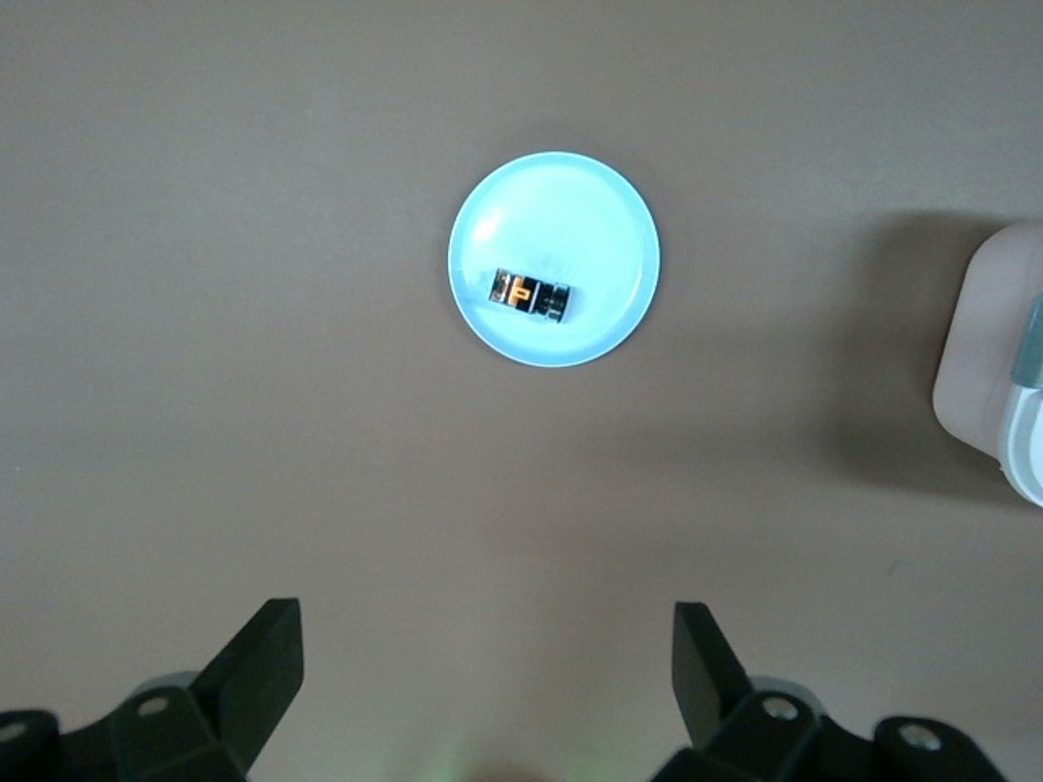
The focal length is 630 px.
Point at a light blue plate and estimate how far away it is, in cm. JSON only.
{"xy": [556, 219], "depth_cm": 56.1}
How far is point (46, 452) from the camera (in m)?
0.630
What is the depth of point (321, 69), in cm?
54.6
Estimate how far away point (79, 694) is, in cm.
68.7
